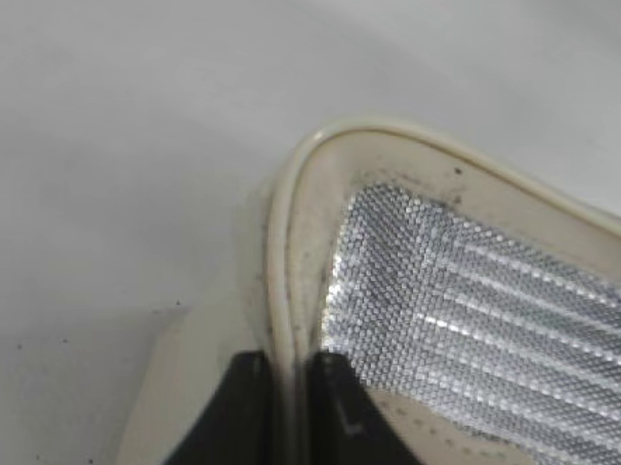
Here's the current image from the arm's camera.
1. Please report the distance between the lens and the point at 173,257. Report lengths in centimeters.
21.1 centimeters
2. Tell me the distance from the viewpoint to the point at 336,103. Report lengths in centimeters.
23.8 centimeters
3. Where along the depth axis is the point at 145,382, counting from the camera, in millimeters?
201 millimeters
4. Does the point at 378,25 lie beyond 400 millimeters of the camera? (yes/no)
No
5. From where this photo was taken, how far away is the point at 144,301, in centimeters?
20.6 centimeters
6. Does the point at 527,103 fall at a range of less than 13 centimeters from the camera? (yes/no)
No
